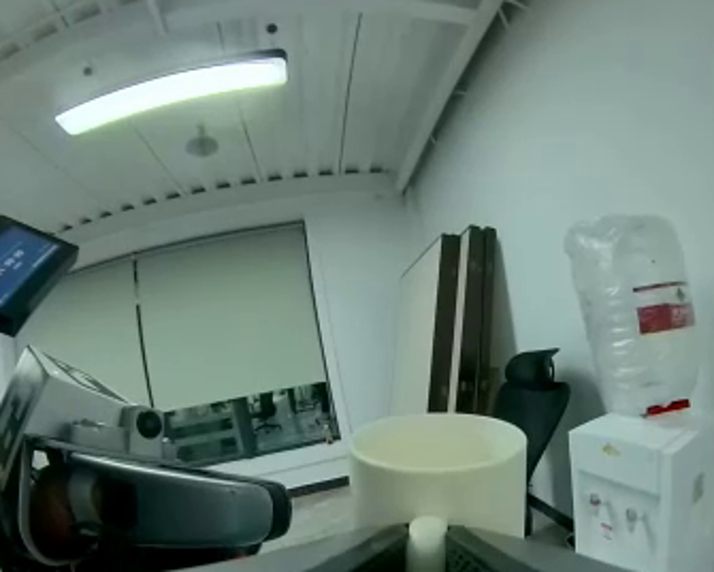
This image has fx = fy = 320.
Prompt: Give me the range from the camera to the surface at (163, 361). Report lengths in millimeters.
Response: approx. 2740 millimeters

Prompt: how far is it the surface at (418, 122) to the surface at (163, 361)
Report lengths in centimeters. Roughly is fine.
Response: approx. 281 centimeters

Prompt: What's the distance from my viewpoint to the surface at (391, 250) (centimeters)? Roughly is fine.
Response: approx. 299 centimeters

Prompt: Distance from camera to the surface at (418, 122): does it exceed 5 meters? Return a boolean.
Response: false

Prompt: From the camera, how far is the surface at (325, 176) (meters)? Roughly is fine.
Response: approx. 3.12 meters

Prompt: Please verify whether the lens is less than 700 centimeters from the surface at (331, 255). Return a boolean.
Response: true

